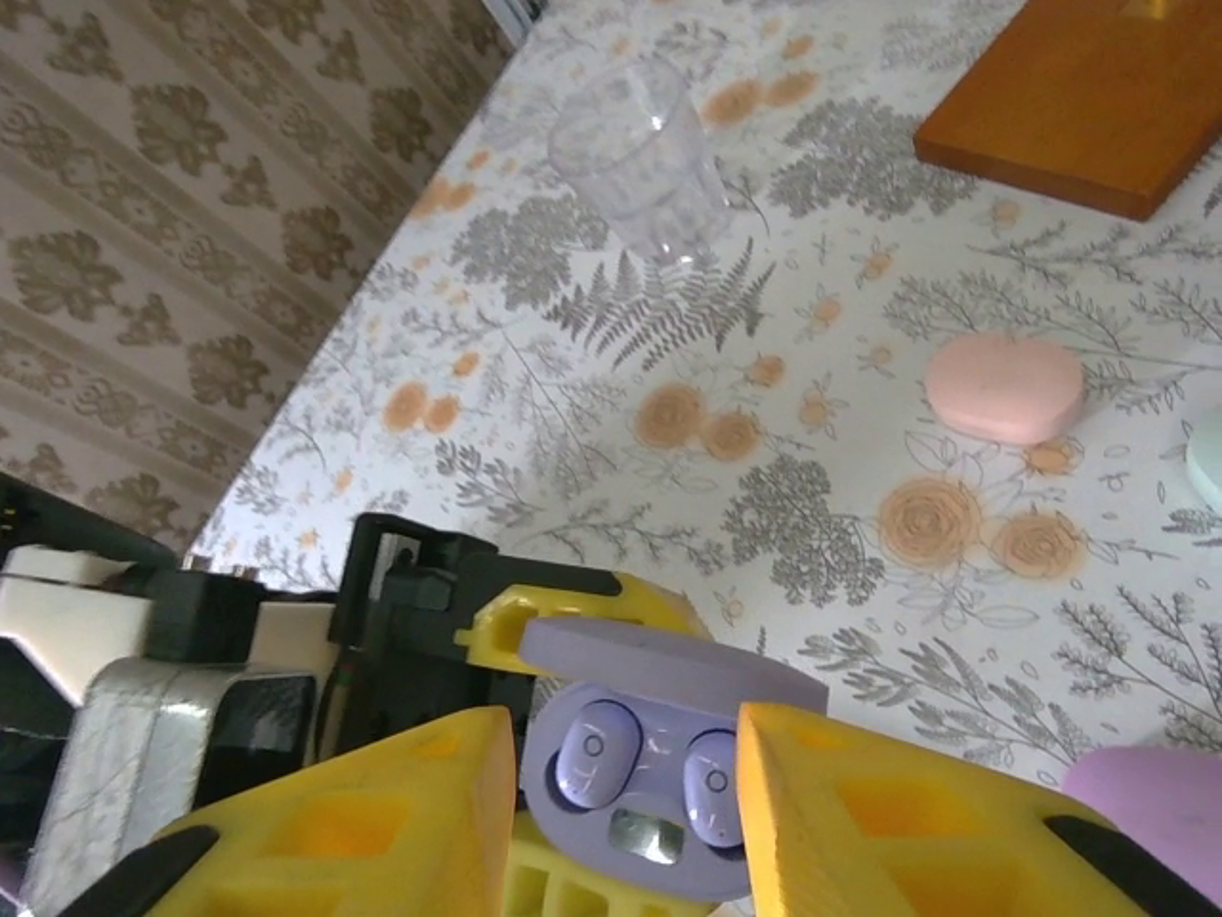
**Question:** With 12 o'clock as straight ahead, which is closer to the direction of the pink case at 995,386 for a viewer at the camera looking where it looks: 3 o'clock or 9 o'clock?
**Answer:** 3 o'clock

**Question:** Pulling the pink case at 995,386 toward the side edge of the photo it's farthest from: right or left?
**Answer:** left

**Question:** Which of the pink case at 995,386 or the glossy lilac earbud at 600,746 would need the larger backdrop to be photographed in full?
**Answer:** the pink case

